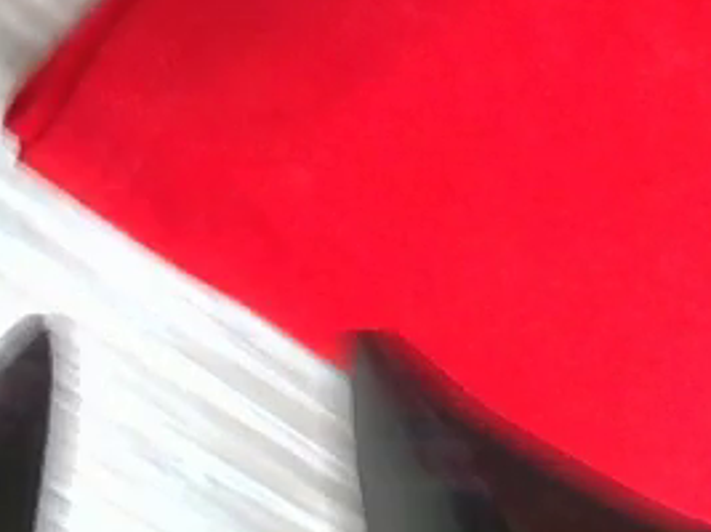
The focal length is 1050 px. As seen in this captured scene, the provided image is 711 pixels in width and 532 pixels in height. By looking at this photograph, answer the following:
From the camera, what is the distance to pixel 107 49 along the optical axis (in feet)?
0.573

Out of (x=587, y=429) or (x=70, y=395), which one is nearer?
(x=70, y=395)

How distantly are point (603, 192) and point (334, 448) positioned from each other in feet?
0.280

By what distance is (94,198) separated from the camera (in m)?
0.192

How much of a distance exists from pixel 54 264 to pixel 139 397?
40 millimetres

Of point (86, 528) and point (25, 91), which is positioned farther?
point (86, 528)

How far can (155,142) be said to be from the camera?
18.8 centimetres

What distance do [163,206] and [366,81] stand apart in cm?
4.5

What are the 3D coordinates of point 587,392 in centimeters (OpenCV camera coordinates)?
(5.4, 3.0, 25.7)

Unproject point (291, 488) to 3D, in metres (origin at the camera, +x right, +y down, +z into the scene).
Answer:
(-0.016, 0.053, 0.255)

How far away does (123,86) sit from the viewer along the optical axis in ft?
0.590

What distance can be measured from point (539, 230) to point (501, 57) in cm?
4.3

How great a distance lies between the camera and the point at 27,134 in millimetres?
181

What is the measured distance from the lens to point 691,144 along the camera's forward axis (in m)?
0.219

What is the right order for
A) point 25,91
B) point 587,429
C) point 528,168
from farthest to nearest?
point 587,429, point 528,168, point 25,91

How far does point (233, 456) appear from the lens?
24.3 cm

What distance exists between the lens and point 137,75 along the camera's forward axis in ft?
0.588

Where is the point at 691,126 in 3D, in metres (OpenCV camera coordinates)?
(0.066, -0.028, 0.216)

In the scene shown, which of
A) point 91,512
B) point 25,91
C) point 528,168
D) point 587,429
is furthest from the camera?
point 587,429

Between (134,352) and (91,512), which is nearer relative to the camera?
(134,352)

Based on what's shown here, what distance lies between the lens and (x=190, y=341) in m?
0.220

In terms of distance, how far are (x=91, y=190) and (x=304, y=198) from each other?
4.1 cm

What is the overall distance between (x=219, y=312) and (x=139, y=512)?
61 mm
